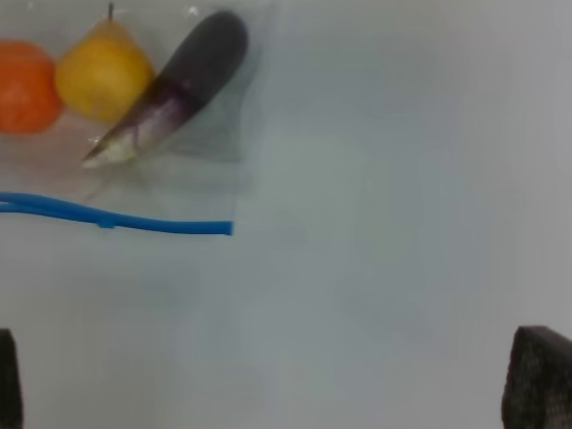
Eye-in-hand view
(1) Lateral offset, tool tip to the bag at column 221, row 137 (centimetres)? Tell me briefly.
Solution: I'd say 1.7 centimeters left.
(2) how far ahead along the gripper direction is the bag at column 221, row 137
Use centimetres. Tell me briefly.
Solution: 38.5 centimeters more.
